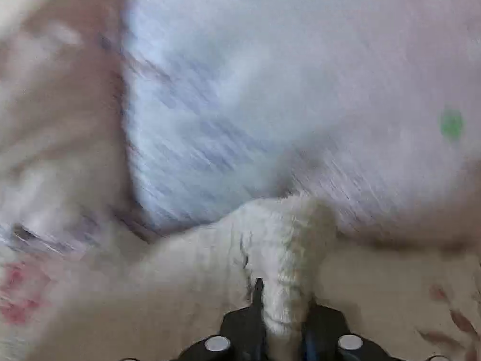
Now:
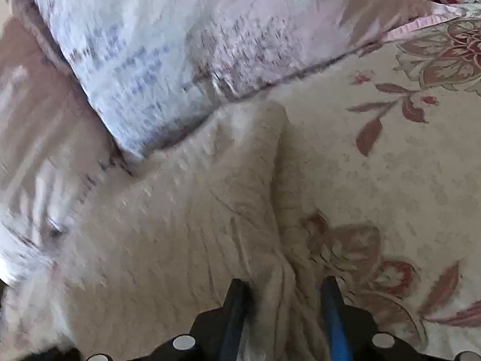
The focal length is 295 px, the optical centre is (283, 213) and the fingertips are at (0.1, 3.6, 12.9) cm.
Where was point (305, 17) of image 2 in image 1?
[425, 198]
